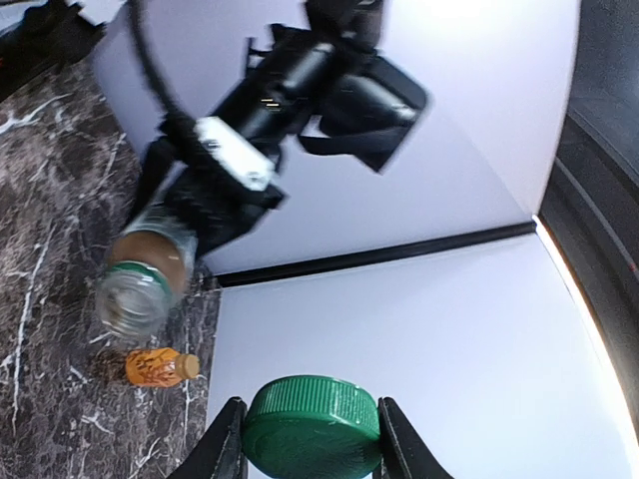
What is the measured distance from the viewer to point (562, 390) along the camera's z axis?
22.14 inches

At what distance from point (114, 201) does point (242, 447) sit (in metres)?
0.562

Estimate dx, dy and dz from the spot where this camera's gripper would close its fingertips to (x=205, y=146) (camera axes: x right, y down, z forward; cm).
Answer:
(-4.9, -9.5, 5.4)

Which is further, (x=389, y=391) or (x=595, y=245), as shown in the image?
(x=595, y=245)

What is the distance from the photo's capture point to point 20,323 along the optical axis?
29.5cm

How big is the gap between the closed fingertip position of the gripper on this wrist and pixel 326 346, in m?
0.722

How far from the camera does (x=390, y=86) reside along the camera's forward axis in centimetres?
21.4

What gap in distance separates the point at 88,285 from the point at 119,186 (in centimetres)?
19.9

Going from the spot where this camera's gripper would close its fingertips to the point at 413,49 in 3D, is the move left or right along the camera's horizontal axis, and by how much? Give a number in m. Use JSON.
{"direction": "right", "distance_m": 0.184}

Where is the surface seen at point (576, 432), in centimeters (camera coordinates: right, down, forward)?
(56.4, 40.7, 48.9)

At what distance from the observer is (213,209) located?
0.145m

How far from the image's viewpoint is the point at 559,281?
2.418 ft

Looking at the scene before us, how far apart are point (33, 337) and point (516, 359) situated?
88.6 cm

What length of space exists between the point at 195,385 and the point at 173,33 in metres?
0.706

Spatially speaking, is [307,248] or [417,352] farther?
[307,248]

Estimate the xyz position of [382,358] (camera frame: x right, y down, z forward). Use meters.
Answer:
(0.165, 0.269, 0.734)

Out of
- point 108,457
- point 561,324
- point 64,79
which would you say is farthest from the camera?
point 561,324

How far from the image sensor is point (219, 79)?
565 mm

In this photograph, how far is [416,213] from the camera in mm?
825

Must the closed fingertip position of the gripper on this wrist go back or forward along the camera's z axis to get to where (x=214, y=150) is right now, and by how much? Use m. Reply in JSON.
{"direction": "forward", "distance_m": 0.057}

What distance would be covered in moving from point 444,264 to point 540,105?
0.478 metres

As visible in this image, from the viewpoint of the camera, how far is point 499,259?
2.730 feet

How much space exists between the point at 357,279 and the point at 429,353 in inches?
10.95

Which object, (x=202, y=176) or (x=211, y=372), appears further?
(x=211, y=372)

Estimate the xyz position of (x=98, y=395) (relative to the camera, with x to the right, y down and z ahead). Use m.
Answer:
(-0.308, 0.226, 0.396)

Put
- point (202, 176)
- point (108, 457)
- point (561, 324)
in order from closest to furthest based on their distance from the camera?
1. point (202, 176)
2. point (108, 457)
3. point (561, 324)

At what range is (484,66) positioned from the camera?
1.767 ft
